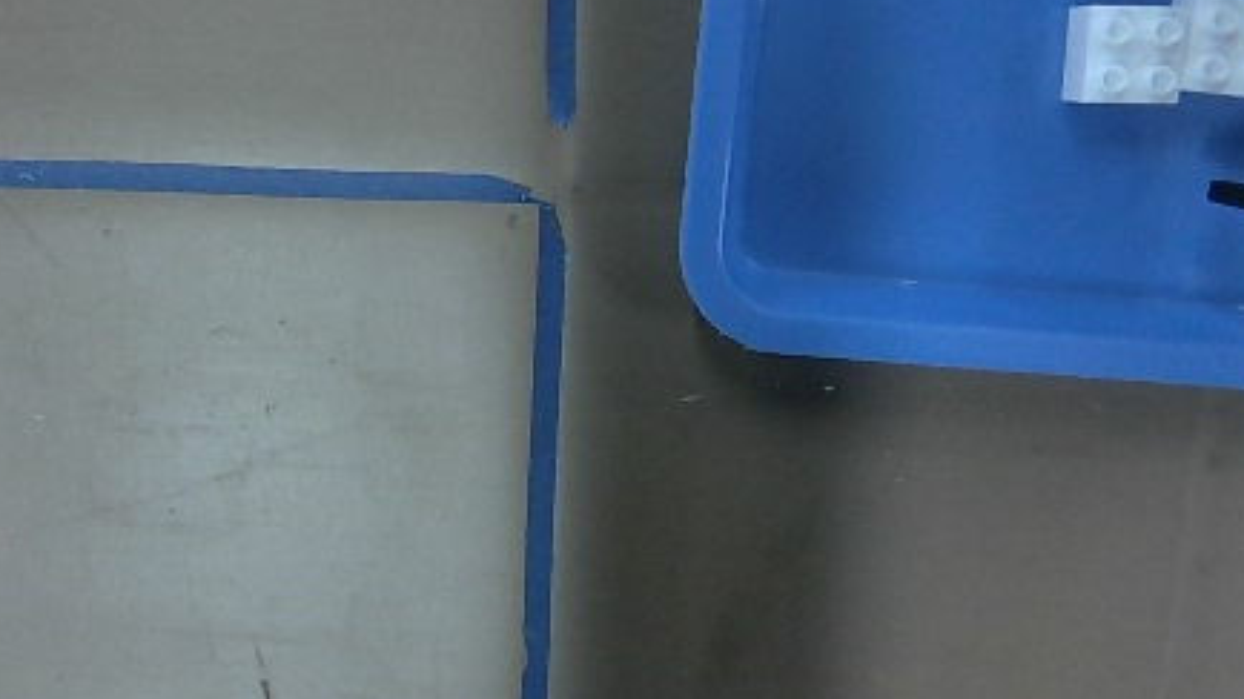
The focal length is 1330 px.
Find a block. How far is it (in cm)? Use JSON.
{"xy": [1125, 52], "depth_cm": 44.0}
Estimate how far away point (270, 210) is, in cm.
47.5
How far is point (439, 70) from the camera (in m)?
0.465
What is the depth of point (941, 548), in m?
0.493
